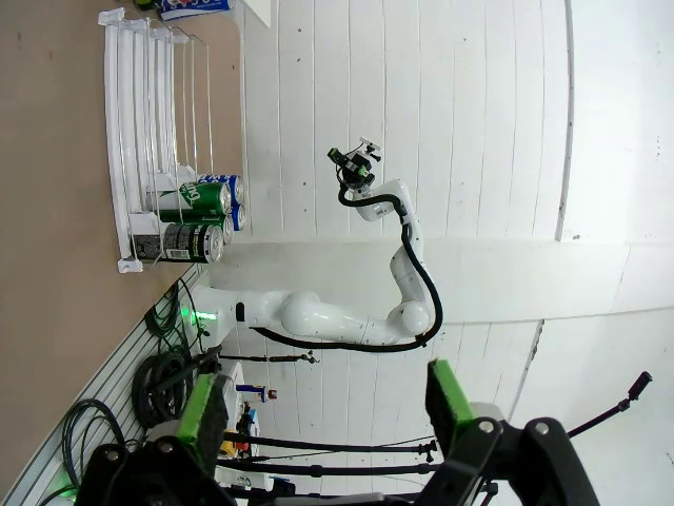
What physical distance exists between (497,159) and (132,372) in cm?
212.0

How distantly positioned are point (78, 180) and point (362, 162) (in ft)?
2.659

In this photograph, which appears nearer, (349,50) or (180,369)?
(180,369)

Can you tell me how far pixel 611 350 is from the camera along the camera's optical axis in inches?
98.49

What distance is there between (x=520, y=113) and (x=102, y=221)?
223.9 cm

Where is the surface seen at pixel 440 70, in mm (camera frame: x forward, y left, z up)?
(1905, -594, 1048)

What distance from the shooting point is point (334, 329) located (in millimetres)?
1051

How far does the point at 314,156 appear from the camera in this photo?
6.816 feet

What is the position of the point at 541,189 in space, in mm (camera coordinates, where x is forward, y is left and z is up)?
(2123, -1297, 427)

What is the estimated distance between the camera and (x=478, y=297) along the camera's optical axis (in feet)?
7.783

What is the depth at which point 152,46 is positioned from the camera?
1.695 feet

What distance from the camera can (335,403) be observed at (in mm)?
2729

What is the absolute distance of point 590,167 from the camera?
2045 mm

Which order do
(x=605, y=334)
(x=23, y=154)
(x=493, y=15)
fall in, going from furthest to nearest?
(x=605, y=334) → (x=493, y=15) → (x=23, y=154)

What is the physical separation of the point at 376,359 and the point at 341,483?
51.58 inches

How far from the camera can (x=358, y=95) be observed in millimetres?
1965

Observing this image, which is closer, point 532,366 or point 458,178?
point 458,178

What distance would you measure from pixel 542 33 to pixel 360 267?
1.869m

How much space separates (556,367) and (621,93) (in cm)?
209.0

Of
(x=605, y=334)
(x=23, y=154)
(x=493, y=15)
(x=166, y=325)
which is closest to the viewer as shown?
(x=23, y=154)

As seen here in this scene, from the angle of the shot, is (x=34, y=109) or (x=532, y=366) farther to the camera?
(x=532, y=366)

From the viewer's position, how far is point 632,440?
2.760 m

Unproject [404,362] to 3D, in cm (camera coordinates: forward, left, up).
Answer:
(257.2, -49.1, -73.0)
